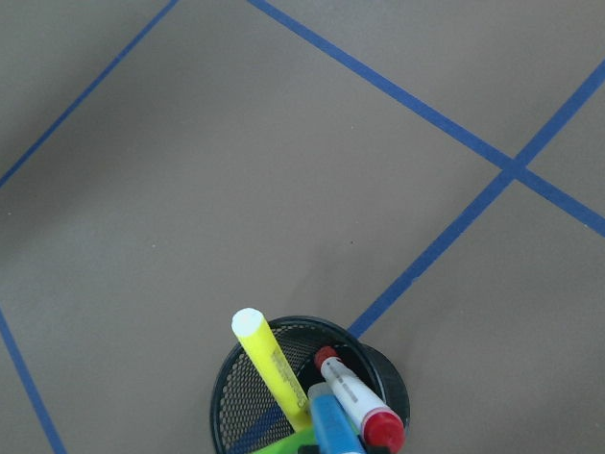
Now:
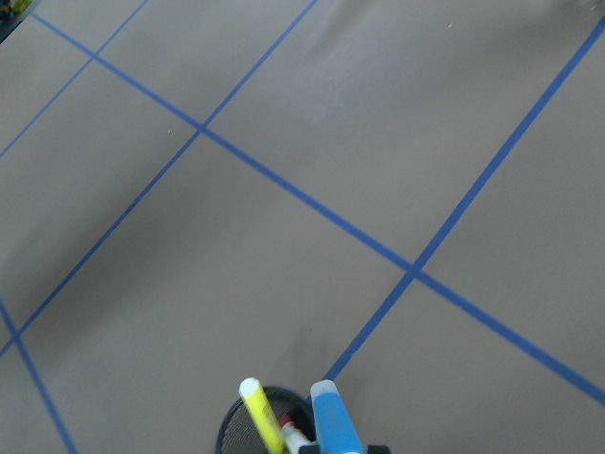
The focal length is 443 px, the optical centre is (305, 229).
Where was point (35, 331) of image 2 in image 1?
out of view
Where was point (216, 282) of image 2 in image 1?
[218, 172]
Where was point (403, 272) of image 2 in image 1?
[498, 170]
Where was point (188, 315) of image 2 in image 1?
[178, 215]
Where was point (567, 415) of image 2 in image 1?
out of view
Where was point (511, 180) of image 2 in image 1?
out of view
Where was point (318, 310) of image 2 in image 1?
[363, 216]
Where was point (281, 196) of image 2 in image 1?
[315, 59]
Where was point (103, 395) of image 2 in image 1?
[61, 311]
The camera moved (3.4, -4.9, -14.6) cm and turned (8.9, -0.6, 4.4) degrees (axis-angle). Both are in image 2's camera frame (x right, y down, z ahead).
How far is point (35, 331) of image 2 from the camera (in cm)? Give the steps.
Same point in image 1: out of view, so can't triangulate
Estimated depth ≈ 63.0 cm
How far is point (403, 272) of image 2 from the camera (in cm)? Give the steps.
Same point in image 1: (498, 170)
Lens distortion: small
With the camera's turn undone = (498, 170) rotated by (-8.9, 0.6, -4.4) degrees = (499, 224)
Disparity in x = 499 − 403 = 96 px
Pixels from centre = 499 − 305 = 194 px
Depth = (focal length × move right − pixels from centre × move ahead) ÷ disparity = (443 × 3.4 − 194 × (-14.6)) ÷ 96 = (1506.2 − (-2832.4)) ÷ 96 = 4338.6 ÷ 96 = 45.2 cm
